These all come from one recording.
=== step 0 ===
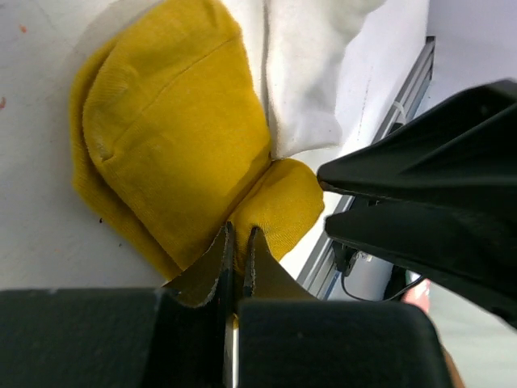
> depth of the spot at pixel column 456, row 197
11 centimetres
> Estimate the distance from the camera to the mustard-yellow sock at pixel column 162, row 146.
11 centimetres
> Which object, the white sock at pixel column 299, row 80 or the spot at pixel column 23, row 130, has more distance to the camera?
the white sock at pixel column 299, row 80
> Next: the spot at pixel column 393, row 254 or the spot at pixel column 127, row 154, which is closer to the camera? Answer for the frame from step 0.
the spot at pixel column 127, row 154
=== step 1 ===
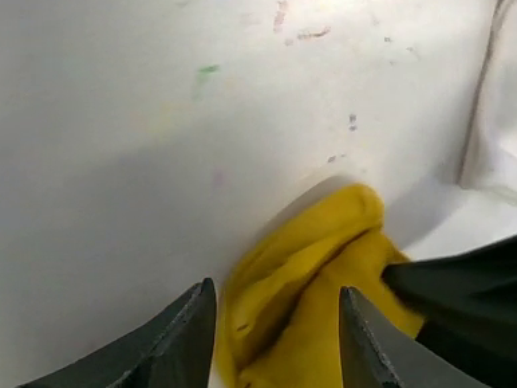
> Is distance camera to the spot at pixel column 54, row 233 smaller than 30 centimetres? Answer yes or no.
yes
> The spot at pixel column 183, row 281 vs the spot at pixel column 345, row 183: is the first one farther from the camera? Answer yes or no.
no
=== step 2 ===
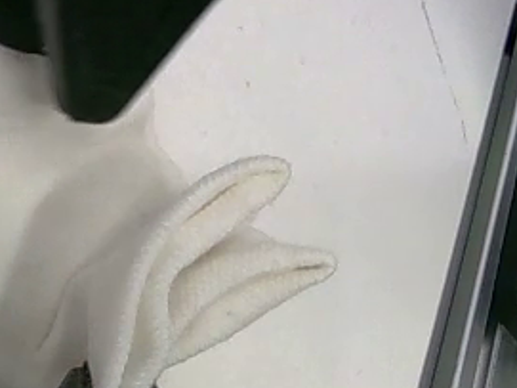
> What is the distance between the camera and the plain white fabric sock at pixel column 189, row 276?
14 centimetres
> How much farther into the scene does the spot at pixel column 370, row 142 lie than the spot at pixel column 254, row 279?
13 centimetres
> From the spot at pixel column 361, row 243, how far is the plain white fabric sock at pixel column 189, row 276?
13 centimetres
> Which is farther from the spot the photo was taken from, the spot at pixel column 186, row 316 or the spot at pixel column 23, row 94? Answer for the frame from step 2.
the spot at pixel column 23, row 94
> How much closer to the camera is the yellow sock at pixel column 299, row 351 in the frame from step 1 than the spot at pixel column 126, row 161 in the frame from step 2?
3 centimetres
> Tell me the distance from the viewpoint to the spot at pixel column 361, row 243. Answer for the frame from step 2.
26 centimetres
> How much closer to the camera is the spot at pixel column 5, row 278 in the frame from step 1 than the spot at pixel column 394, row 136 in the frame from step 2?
17 centimetres
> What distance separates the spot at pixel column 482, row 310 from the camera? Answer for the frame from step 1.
16 centimetres
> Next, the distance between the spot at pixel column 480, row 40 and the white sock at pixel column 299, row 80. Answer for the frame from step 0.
44 centimetres
